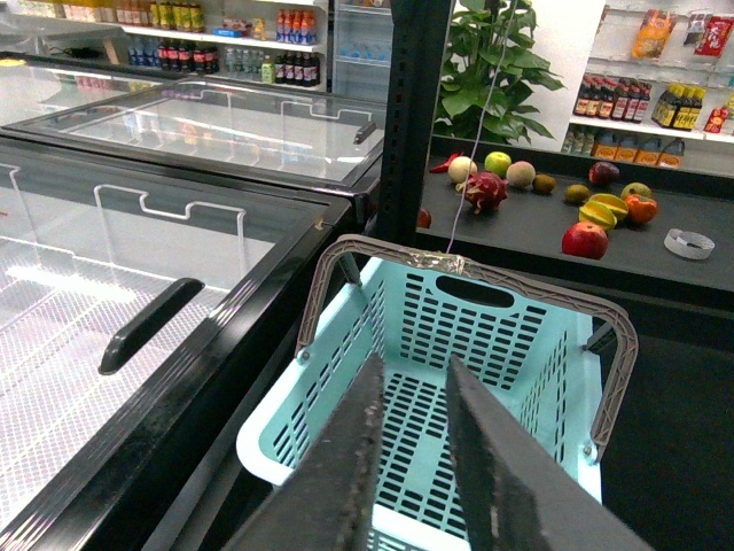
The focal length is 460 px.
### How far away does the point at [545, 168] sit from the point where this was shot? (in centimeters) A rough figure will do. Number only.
152

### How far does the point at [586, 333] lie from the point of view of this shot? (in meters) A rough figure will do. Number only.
0.52

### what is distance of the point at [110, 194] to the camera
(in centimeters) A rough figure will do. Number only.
93

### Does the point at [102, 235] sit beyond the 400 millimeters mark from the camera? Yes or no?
Yes.

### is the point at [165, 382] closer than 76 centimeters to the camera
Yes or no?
Yes.

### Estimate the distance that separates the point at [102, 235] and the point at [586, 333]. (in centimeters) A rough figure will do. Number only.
94

